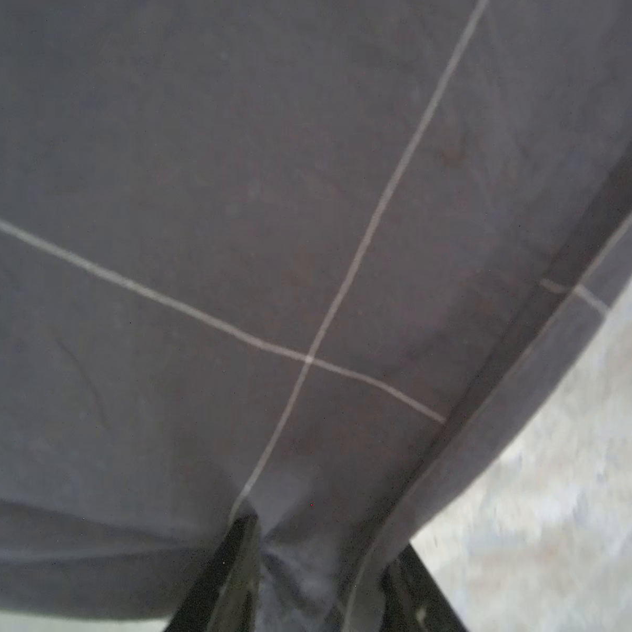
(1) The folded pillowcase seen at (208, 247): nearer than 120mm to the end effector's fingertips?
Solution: Yes.
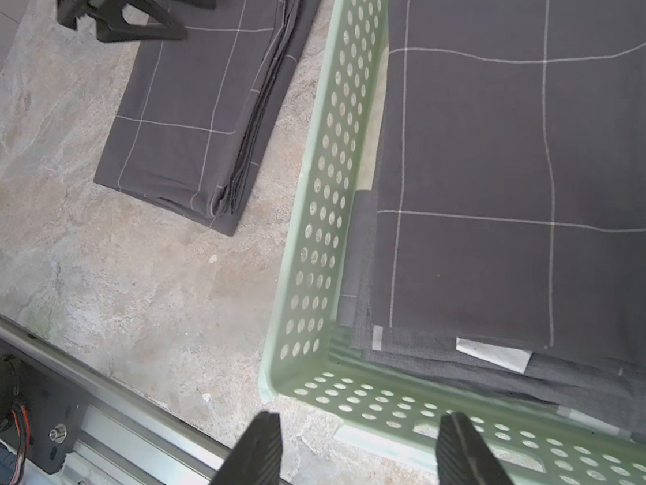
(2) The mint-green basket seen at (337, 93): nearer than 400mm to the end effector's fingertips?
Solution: Yes.
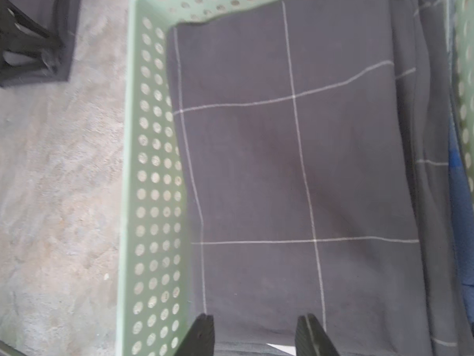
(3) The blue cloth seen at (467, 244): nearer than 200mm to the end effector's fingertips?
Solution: Yes.
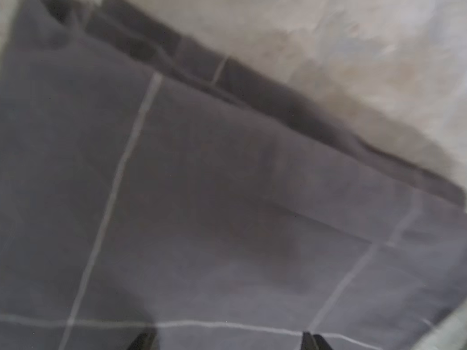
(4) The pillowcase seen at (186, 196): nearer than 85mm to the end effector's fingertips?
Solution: Yes.
